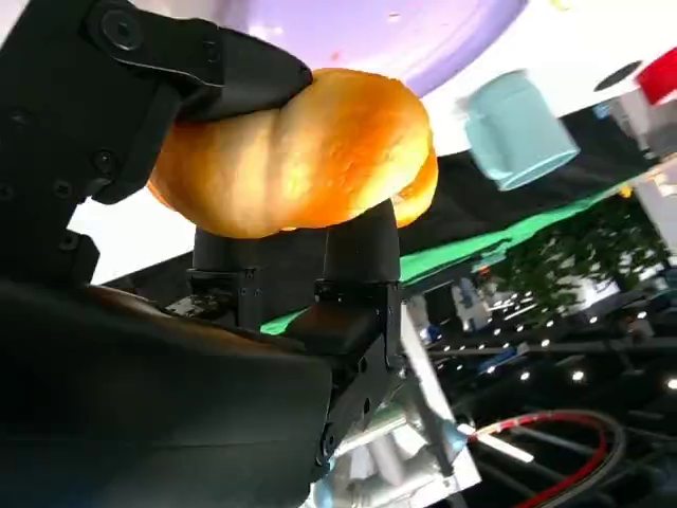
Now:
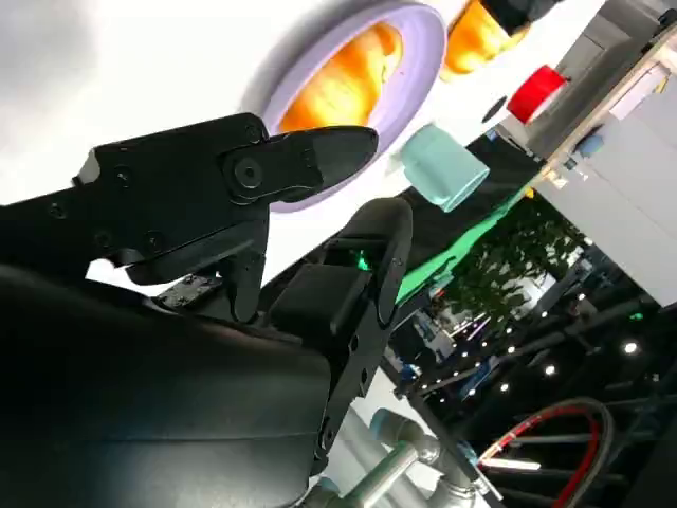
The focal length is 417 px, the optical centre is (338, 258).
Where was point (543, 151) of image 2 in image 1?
[661, 149]
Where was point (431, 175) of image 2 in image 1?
[497, 139]
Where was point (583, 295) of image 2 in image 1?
[644, 314]
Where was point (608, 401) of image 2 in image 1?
[628, 426]
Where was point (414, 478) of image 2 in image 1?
[398, 437]
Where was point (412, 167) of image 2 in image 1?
[476, 123]
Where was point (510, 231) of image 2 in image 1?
[589, 225]
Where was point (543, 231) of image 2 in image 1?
[625, 235]
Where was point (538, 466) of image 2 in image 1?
[531, 459]
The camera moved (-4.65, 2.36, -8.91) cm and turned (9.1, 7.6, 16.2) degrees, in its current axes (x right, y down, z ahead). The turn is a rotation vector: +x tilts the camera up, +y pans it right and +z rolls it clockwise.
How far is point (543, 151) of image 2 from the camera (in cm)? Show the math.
In image 1: (661, 149)
Lens distortion: small
Corrected for the turn = (661, 149) rotated by (-9.1, -7.6, -16.2) degrees = (542, 155)
Shift in y = 155 - 151 = 4 px, too small to triangulate
Estimated depth ~ 200.5 cm
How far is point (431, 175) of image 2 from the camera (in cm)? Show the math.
In image 1: (497, 139)
Lens distortion: small
Corrected for the turn = (497, 139) rotated by (-9.1, -7.6, -16.2) degrees = (405, 181)
Shift in x = 405 - 431 = -26 px
Pixels from centre = 405 - 338 = 67 px
Depth = (focal length * move right - pixels from centre * move ahead) / shift = (417 * (-4.65) - 67 * (-8.91)) / (-26) = (-1939.05 - (-596.97)) / (-26) = -1342.08 / (-26) = 51.6 cm
